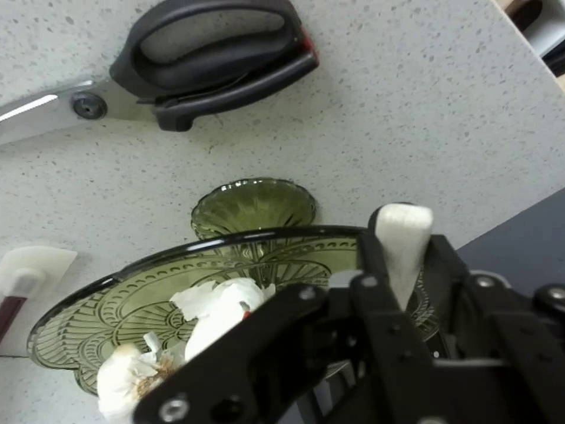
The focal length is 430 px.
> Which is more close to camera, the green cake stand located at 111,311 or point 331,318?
point 331,318
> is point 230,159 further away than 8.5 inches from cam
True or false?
true
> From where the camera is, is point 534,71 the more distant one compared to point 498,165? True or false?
false
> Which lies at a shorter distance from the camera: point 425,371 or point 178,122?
point 425,371
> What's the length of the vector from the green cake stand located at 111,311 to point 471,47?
11.2 inches
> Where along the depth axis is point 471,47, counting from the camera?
11.1 inches
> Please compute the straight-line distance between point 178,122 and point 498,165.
11.6 inches
